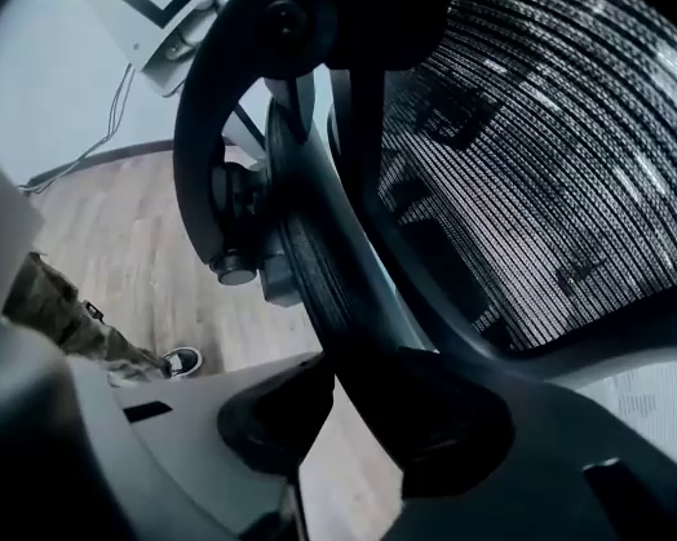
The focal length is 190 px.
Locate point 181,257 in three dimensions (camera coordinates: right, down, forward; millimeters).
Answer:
(-801, -50, 871)

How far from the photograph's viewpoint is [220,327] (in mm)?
815

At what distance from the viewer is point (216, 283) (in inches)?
34.79

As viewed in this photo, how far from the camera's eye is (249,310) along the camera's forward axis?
2.907ft

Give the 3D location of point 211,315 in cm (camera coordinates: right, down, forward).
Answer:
(-58.0, 21.1, 82.1)

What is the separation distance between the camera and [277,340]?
34.18 inches

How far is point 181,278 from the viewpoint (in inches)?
32.86

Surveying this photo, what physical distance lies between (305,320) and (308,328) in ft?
0.13

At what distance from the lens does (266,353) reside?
832 mm

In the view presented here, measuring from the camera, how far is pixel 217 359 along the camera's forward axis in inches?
29.94

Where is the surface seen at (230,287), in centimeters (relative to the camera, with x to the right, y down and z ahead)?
(-52.0, 8.6, 89.9)

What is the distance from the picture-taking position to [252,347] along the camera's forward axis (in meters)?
0.82

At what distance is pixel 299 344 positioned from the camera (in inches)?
34.97
